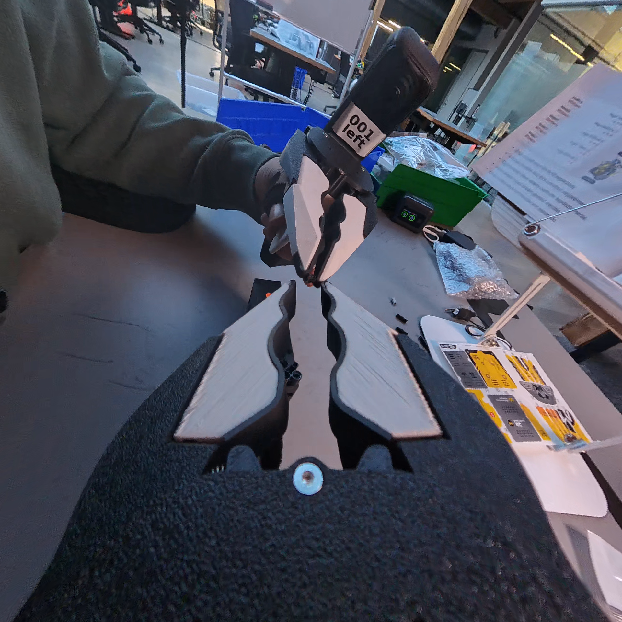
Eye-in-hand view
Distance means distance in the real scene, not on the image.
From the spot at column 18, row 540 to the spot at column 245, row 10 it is 128 inches.
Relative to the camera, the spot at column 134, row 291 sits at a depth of 10 inches.
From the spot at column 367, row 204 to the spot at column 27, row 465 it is 11 inches.
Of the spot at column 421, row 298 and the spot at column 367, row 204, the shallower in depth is the spot at column 367, row 204.
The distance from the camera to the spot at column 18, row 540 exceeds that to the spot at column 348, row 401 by 2 inches.
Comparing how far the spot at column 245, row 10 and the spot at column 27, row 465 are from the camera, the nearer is the spot at column 27, row 465.
